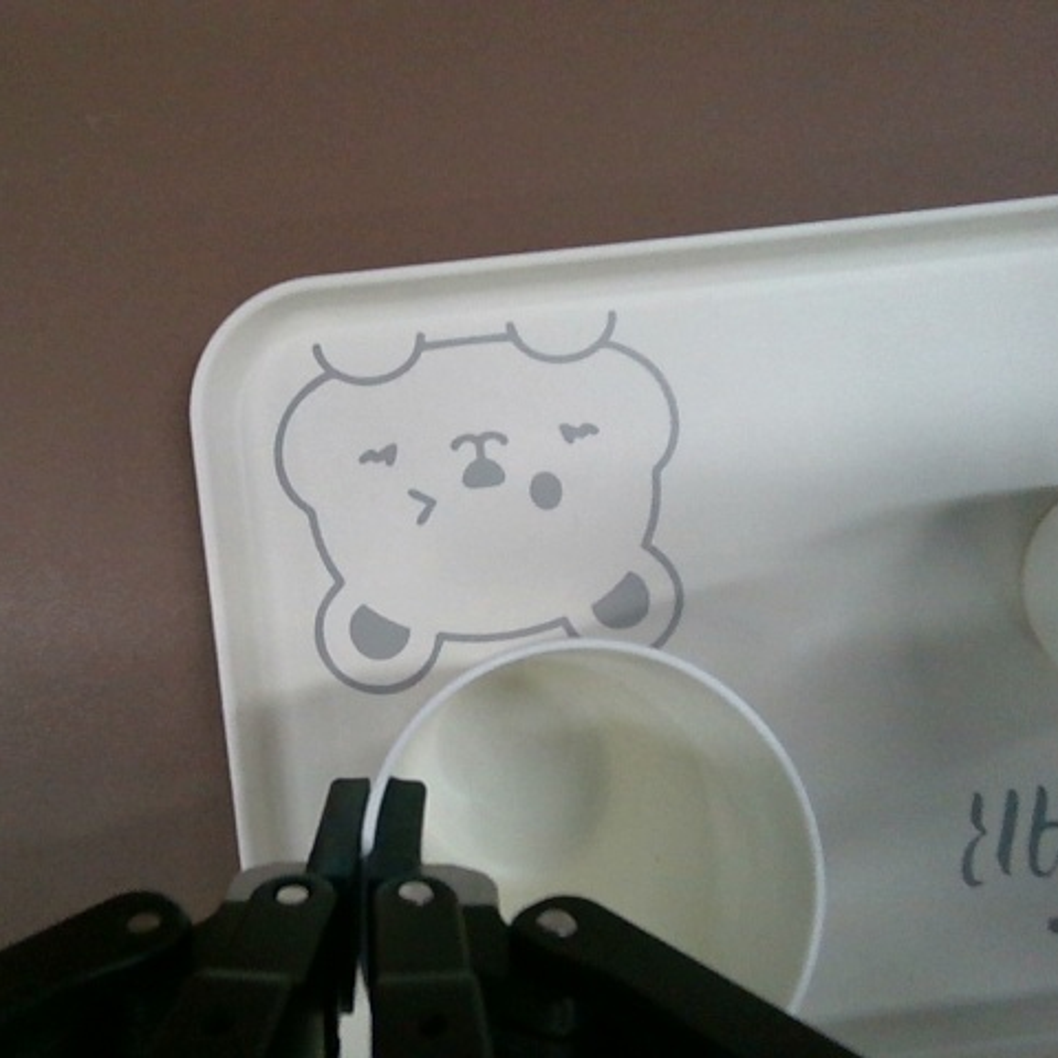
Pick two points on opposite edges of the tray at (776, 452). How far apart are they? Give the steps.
Physical size: about 20.8 cm
Opposite edges: (214, 622), (1026, 622)
Size in pixels = 1026 - 214 = 812 px
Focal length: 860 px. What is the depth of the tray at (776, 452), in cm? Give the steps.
Distance from the camera = focal length * physical size / size in pixels = 860 * 20.8 / 812 = 22.0 cm
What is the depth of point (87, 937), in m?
0.107
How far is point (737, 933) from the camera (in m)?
0.160
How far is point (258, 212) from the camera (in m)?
0.223
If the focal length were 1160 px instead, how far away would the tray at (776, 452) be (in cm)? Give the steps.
Distance from the camera = focal length * physical size / size in pixels = 1160 * 20.8 / 812 = 29.7 cm
